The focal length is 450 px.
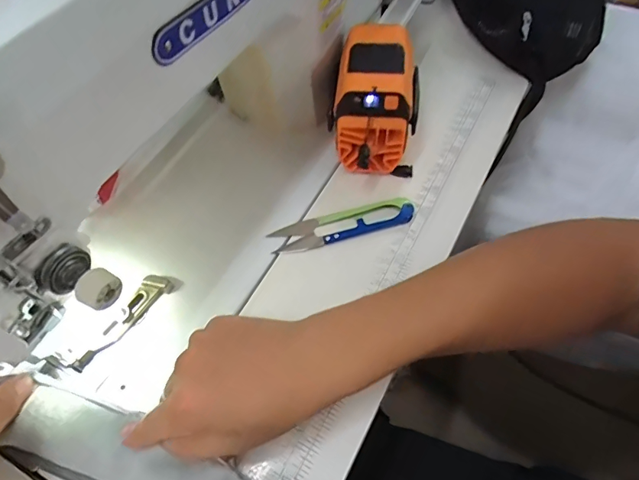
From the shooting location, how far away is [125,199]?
395 millimetres

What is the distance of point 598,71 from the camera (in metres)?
0.462

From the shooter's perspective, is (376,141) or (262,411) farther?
(376,141)

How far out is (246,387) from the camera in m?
0.240

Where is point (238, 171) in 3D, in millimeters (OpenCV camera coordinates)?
(-76, -64, 418)

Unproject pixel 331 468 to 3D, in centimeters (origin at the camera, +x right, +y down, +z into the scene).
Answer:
(0.8, 14.7, 28.9)

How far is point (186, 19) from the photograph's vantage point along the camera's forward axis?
225mm

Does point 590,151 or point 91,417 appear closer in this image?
point 91,417

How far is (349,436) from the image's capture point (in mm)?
296

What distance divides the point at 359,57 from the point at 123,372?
0.302 meters

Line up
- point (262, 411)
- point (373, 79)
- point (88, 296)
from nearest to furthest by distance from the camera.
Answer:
point (88, 296) → point (262, 411) → point (373, 79)

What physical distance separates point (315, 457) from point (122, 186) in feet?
0.915

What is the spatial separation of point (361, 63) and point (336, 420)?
0.898 ft

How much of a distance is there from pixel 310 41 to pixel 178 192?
6.79 inches

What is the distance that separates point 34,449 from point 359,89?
1.071 feet

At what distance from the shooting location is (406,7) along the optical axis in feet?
1.387

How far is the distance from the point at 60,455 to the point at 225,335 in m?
0.135

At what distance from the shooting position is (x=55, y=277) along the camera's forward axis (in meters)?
0.218

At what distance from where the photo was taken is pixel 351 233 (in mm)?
369

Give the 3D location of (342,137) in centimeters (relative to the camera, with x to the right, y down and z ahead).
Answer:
(1.8, -8.4, 36.5)

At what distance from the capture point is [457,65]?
1.485 feet

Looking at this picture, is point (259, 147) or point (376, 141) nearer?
point (376, 141)

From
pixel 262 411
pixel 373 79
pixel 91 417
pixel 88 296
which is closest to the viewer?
pixel 88 296
